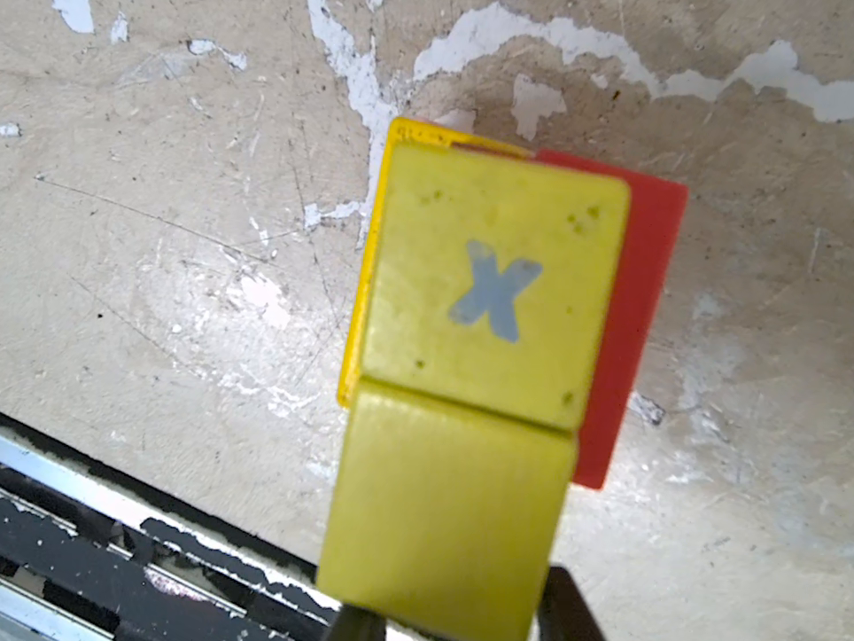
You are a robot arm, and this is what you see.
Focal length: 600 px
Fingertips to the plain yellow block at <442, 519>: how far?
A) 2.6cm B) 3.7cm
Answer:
A
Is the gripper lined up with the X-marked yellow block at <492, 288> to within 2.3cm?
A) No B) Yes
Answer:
A
